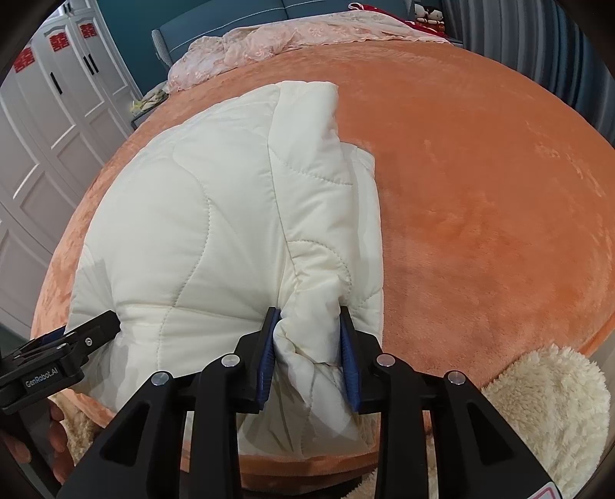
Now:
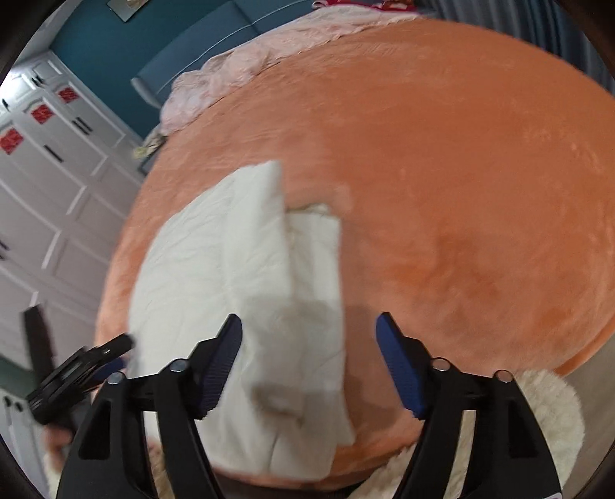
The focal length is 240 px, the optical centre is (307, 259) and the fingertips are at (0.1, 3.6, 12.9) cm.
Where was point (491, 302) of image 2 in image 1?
[519, 265]
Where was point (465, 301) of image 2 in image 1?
[494, 259]
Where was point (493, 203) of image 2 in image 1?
[512, 185]
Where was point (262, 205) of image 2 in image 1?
[325, 114]
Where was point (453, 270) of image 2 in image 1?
[481, 230]
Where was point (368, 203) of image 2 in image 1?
[391, 160]
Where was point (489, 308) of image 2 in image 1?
[517, 270]
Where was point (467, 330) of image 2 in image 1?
[499, 287]
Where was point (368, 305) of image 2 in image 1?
[392, 248]
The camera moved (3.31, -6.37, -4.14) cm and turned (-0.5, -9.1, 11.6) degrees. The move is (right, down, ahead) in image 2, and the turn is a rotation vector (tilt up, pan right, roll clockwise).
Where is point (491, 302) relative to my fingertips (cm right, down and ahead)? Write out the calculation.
In image 1: (519, 265)
Lens distortion: too large to triangulate
Estimated depth ≈ 14.5 cm
Right of the camera ≈ 14.4 cm
Down from the camera ≈ 3.4 cm
From the fingertips = (right, down, depth) - fingertips = (14.4, 3.4, 14.5) - (0.1, 3.6, 12.9) = (14.3, -0.2, 1.6) cm
If I closed now, would that point be between the fingertips? no
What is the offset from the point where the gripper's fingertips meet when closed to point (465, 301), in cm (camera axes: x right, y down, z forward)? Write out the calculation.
In image 1: (494, 259)
Lens distortion: too large to triangulate
Estimated depth ≈ 15.7 cm
Right of the camera ≈ 12.4 cm
Down from the camera ≈ 3.3 cm
From the fingertips = (right, down, depth) - fingertips = (12.4, 3.3, 15.7) - (0.1, 3.6, 12.9) = (12.3, -0.3, 2.8) cm
If I closed now, would that point be between the fingertips? no
